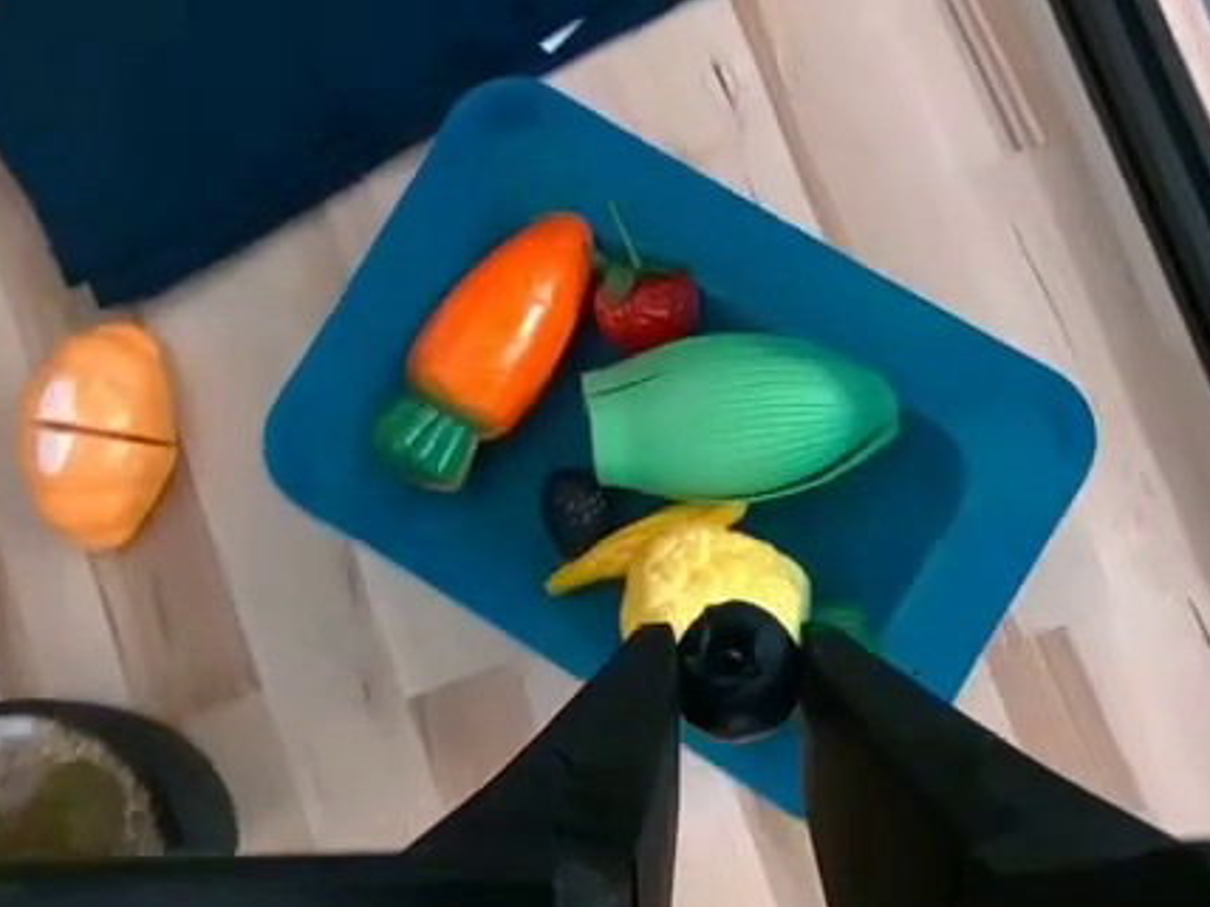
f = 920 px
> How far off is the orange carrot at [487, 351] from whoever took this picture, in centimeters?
26.4 cm, roughly.
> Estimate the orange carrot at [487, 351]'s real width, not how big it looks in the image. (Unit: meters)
I'd estimate 0.036 m.
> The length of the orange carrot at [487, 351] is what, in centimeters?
Best guess, 9.1 cm.
